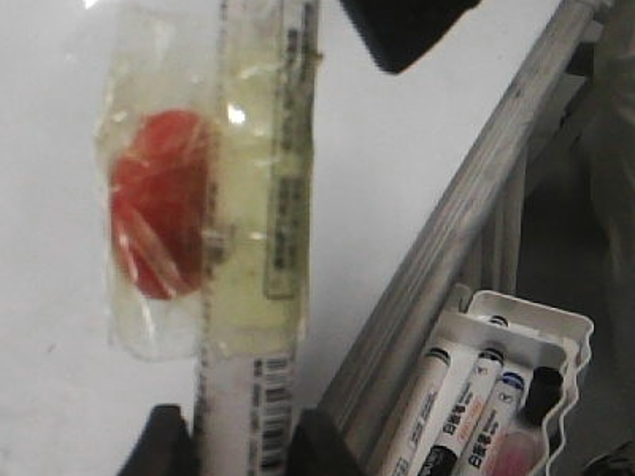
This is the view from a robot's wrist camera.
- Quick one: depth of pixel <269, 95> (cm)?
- Around 10 cm.
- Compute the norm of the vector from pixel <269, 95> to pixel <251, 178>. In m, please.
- My estimate is 0.01 m.
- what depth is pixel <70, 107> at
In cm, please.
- That's 24 cm.
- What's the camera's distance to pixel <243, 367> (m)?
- Around 0.10 m.
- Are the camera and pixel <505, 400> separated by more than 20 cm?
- Yes
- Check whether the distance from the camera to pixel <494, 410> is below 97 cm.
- Yes
